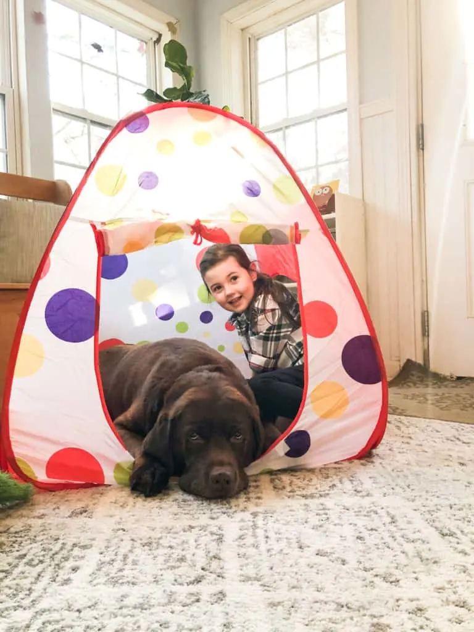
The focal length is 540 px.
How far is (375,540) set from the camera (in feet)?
2.71

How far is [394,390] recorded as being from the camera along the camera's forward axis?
86.6 inches

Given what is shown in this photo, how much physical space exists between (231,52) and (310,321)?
2408 millimetres

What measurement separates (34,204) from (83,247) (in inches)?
27.2

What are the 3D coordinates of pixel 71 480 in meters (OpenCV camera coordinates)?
(-0.35, 0.34, 1.12)

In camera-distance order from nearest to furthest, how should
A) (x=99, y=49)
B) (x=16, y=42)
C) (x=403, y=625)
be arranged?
(x=403, y=625), (x=16, y=42), (x=99, y=49)

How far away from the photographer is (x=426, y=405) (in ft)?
6.27

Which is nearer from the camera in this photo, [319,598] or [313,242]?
[319,598]

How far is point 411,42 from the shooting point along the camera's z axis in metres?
2.38

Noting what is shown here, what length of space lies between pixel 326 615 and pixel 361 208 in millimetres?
2182

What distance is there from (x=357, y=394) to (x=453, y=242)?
136 centimetres

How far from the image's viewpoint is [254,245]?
1.50 meters

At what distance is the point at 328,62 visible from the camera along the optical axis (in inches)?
111

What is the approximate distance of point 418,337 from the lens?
2.43m

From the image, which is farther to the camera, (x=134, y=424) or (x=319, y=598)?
(x=134, y=424)

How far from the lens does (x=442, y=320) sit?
93.7 inches

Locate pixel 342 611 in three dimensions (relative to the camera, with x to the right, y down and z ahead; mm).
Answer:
(124, 346, 630)

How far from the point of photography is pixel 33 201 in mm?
1843

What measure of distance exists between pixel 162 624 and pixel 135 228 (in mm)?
773

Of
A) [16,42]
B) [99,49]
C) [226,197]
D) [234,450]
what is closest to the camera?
[234,450]

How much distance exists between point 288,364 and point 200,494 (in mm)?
434

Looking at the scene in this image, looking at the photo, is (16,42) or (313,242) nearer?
(313,242)

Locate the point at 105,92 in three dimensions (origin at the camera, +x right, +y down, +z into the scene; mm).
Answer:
(-705, -1199, 2887)
